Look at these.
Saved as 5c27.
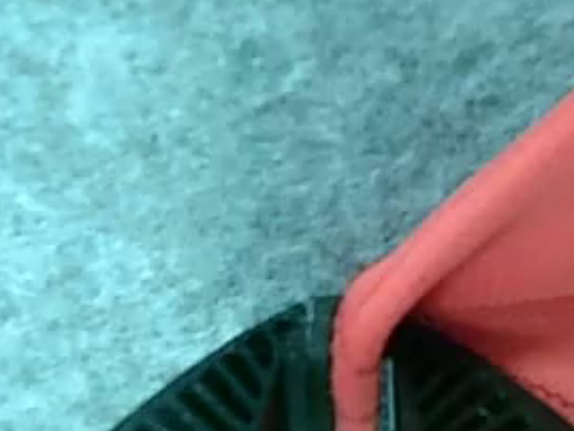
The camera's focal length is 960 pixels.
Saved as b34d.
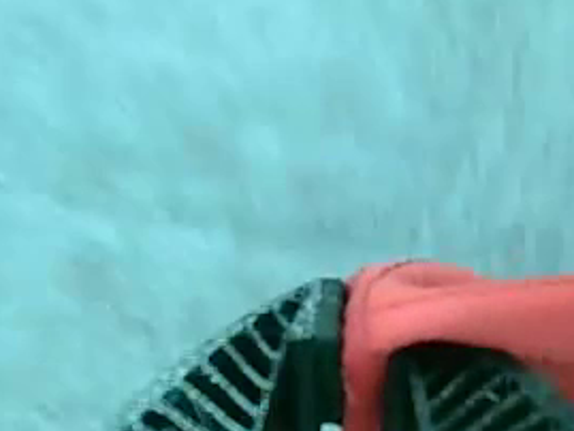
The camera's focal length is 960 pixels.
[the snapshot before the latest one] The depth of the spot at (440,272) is 10.9 cm.
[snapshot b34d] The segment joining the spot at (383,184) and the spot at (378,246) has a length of 2.0 cm.
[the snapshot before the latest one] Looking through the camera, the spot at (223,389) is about 10.9 cm away.
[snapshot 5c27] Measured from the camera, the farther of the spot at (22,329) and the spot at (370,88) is the spot at (22,329).
